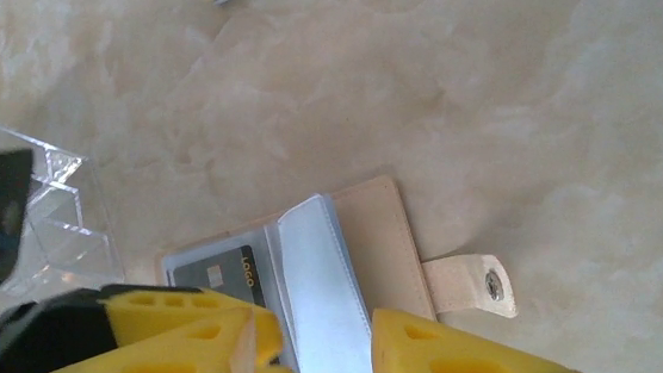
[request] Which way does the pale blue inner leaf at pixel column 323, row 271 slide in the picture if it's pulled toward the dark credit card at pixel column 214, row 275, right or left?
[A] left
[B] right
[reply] A
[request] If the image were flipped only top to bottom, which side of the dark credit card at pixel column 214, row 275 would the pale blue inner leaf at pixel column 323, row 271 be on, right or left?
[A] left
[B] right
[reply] B
